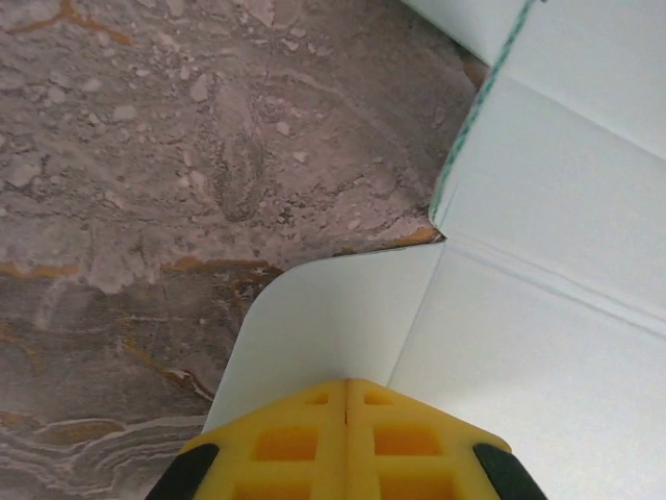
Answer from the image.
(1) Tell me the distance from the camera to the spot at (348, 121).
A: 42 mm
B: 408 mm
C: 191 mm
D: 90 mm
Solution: D
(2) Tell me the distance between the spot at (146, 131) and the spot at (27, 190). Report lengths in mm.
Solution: 26 mm
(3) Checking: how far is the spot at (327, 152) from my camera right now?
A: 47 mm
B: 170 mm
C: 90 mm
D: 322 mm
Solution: C
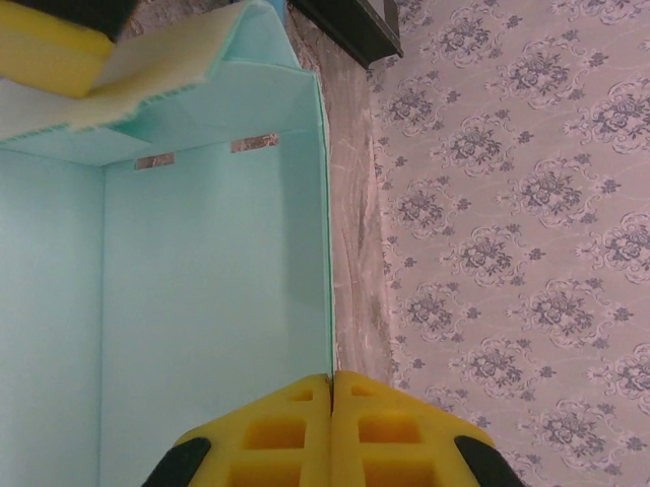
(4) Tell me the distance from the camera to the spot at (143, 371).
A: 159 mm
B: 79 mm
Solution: A
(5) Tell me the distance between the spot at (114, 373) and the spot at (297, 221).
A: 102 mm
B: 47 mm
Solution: A
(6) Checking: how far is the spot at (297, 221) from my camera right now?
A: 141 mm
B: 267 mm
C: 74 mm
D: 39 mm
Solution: A
